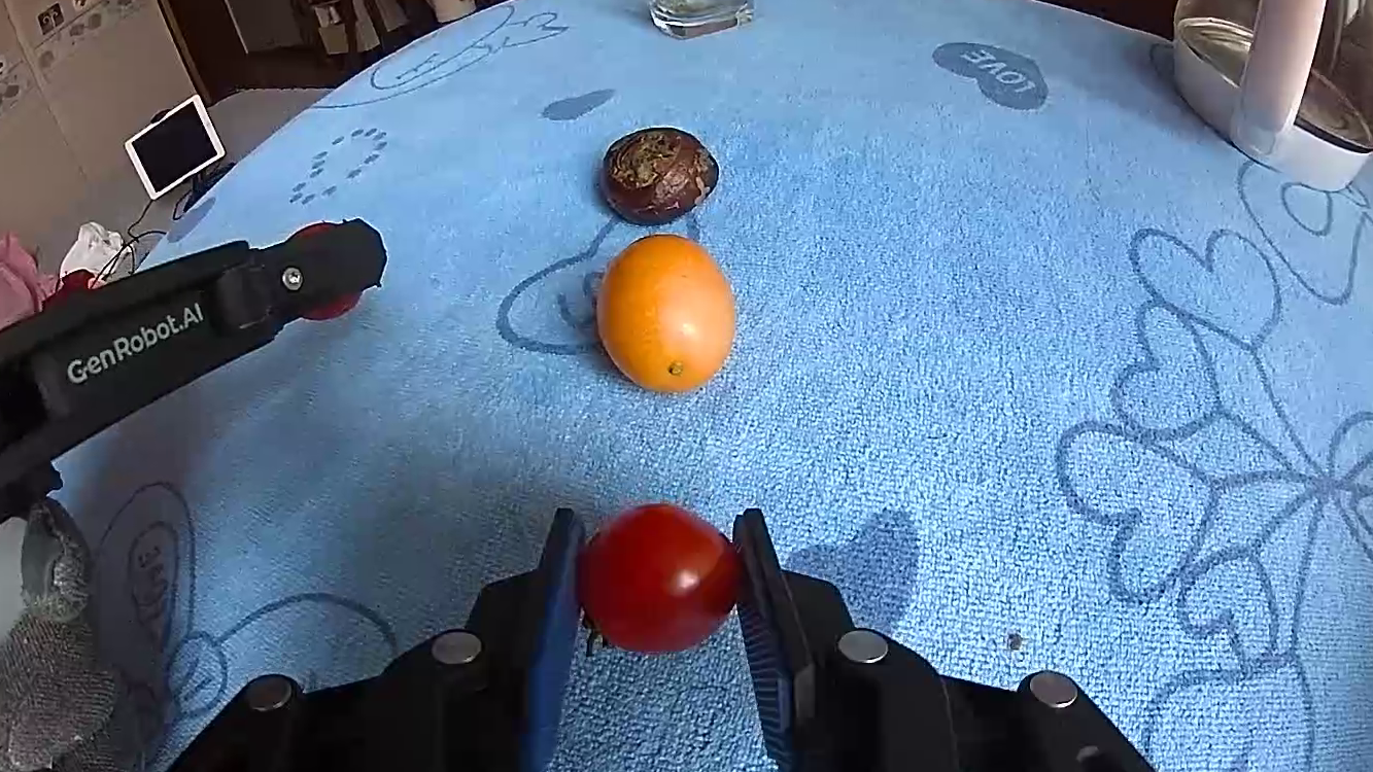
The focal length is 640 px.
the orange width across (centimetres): 4
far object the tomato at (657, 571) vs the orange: orange
